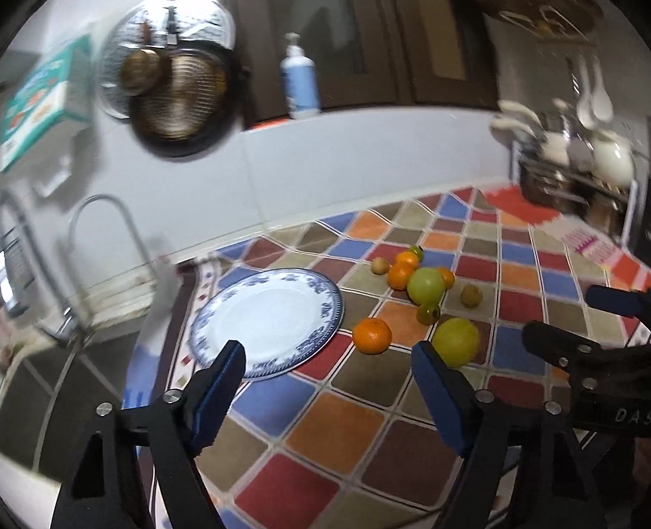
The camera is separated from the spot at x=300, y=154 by 47.7 cm.
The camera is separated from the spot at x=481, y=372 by 21.7 cm.
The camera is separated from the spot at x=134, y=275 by 47.2 cm.
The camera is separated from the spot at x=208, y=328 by 34.0 cm.
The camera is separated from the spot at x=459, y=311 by 29.9 cm.
